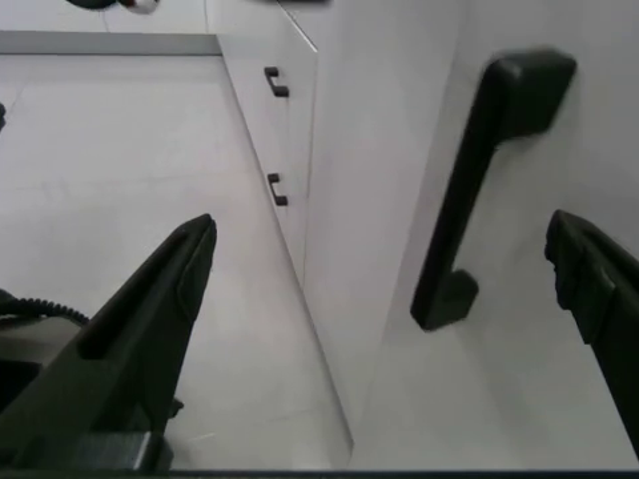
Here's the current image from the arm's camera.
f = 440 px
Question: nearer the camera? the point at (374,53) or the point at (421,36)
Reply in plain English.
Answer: For the point at (374,53) versus the point at (421,36), closer to the camera is the point at (421,36).

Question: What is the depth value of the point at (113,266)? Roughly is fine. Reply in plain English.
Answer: The camera is separated from the point at (113,266) by 100 centimeters.

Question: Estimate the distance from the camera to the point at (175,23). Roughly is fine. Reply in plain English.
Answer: Judging by eye, the point at (175,23) is 173 centimeters from the camera.

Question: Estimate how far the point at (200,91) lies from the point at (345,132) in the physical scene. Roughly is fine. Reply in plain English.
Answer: The point at (200,91) lies at a distance from the point at (345,132) of about 129 centimeters.

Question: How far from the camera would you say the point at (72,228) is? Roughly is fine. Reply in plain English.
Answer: The camera sees the point at (72,228) at a depth of 109 centimeters.

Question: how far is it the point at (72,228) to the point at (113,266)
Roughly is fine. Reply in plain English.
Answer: The point at (72,228) and the point at (113,266) sit about 19 centimeters from each other.

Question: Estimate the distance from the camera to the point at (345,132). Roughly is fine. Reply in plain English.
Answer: The point at (345,132) appears at a camera distance of 46 centimeters.

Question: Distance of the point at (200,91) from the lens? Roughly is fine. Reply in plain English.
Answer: The point at (200,91) lies at roughly 159 centimeters from the camera.

